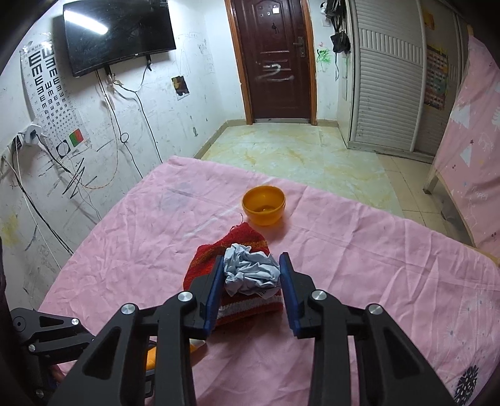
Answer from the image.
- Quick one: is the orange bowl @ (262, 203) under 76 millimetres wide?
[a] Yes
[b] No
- a
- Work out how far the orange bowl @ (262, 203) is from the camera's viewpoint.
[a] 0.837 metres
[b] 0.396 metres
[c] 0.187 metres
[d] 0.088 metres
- c
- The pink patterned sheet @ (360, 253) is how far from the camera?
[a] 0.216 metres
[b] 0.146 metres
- b
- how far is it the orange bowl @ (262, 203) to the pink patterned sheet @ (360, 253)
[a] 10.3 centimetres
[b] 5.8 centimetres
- a
